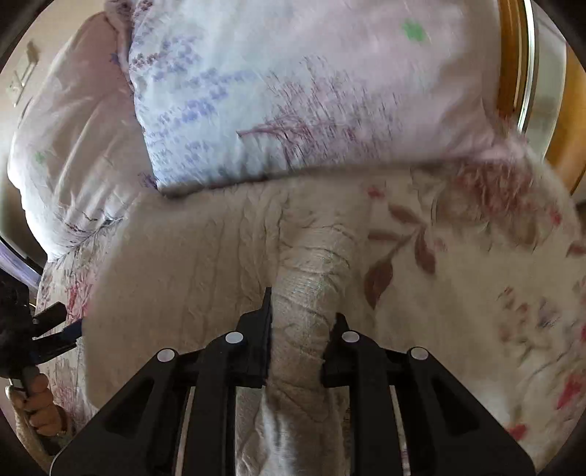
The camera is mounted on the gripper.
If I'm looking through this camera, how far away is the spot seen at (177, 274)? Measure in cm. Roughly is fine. The spot seen at (177, 274) sits about 14cm away.
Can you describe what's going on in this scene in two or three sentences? A plain beige piece of cloth is bunched up on a bed, with black gripper fingers reaching in from the bottom of the view. Behind it are pale pillows with a floral print, and the bedding underneath is also floral. Another dark mechanical part shows at the left edge.
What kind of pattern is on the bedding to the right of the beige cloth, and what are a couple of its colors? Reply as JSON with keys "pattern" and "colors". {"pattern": "floral", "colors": ["cream", "red"]}
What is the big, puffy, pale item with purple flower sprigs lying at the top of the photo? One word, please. Pillow
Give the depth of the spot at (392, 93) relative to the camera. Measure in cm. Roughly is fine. Close to 13cm.
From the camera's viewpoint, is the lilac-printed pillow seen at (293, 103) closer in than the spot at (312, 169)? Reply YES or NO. YES
